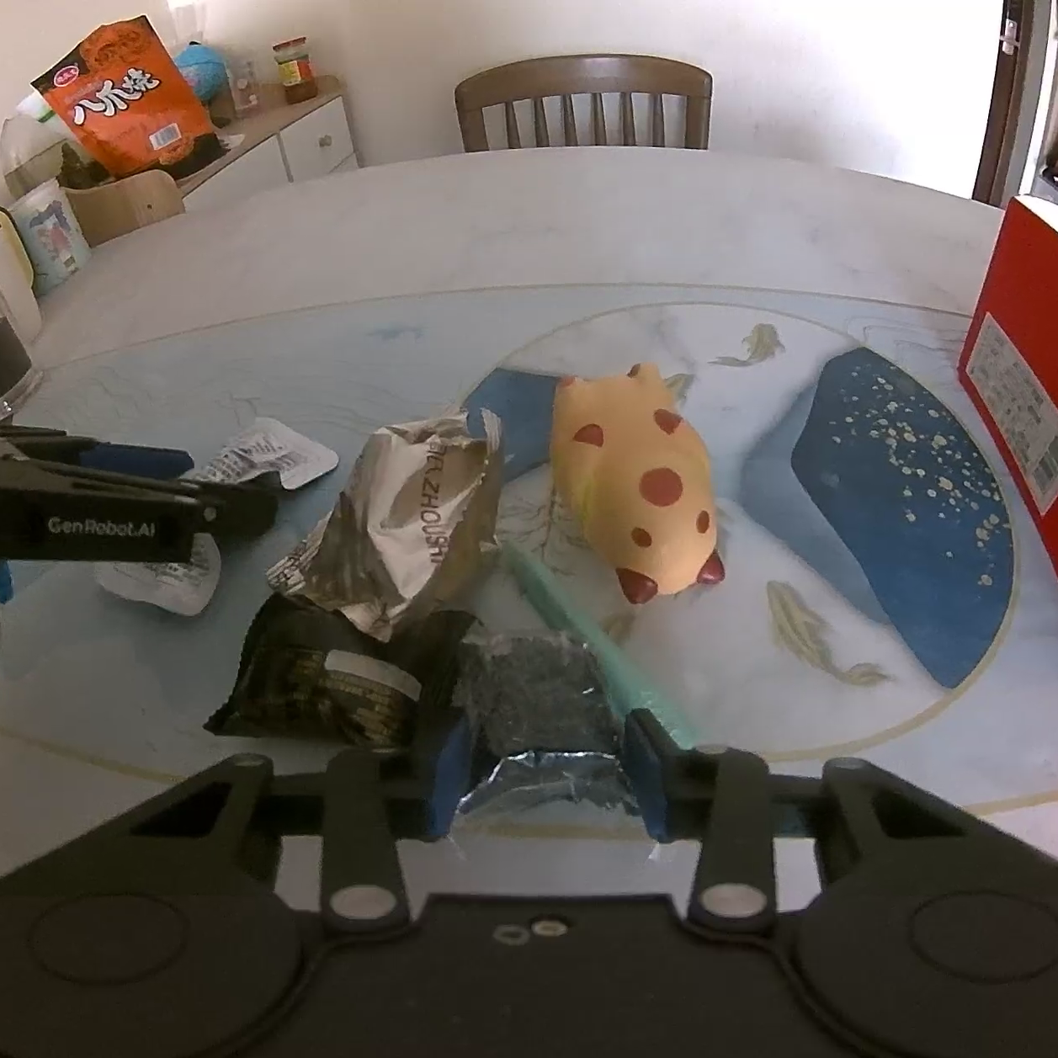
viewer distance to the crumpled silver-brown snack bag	0.176 meters
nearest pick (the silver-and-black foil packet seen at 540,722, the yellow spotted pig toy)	the silver-and-black foil packet
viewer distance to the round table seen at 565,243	0.372 meters
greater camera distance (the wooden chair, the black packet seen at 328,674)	the wooden chair
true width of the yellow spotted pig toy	0.049 meters
